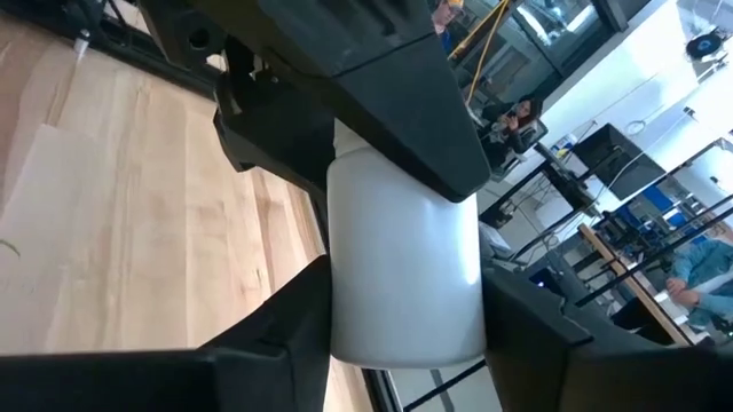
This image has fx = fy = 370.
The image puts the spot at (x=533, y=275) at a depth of 2.8 m.
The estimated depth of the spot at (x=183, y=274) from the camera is 0.3 m.
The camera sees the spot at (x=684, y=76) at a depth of 3.9 m.
